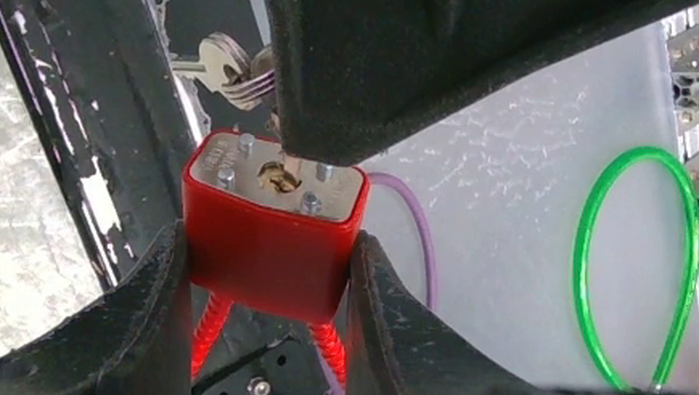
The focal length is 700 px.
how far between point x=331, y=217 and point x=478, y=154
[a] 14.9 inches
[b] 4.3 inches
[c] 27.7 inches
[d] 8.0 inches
a
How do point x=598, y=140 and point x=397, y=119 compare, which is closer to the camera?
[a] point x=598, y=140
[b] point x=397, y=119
b
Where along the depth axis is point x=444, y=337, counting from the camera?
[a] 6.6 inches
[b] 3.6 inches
b
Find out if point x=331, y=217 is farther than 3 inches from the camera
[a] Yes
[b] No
a
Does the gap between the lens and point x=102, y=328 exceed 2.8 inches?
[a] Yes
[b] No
a
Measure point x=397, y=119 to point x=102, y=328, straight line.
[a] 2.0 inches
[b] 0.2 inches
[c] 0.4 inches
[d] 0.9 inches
a
